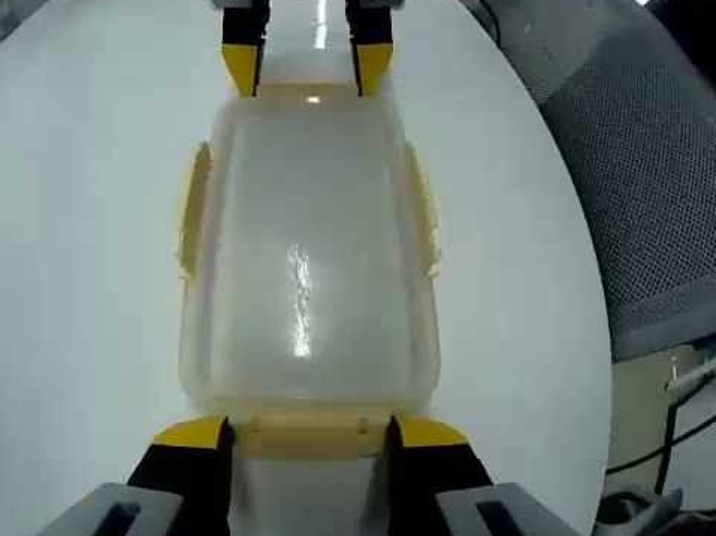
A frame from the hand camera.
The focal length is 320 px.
Relative to the camera, the surface at x=138, y=315 sits at a depth of 12.3 cm.
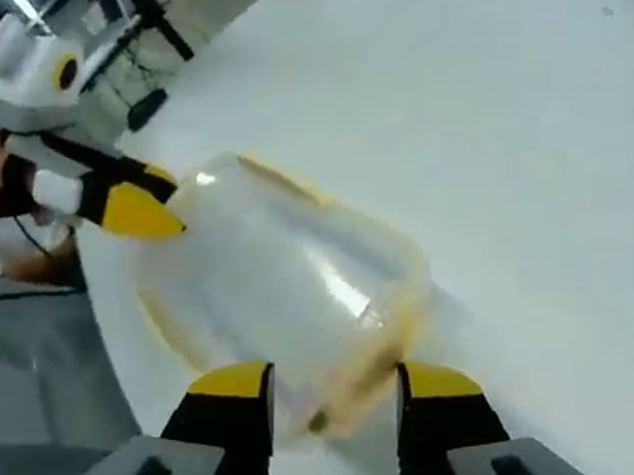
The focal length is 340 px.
Relative to the camera, the surface at x=301, y=26 sits at a depth of 44.3 cm.
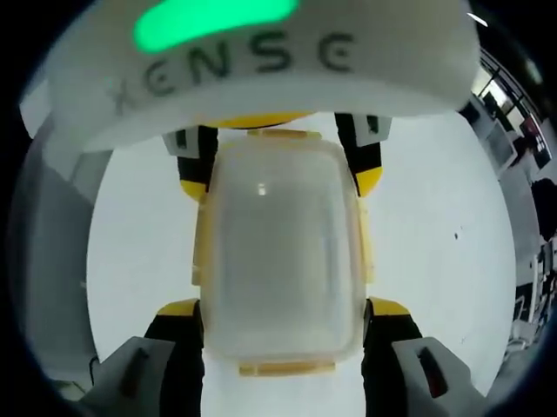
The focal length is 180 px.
Relative to the camera, the surface at x=153, y=238 sits at a depth of 17.3 cm.
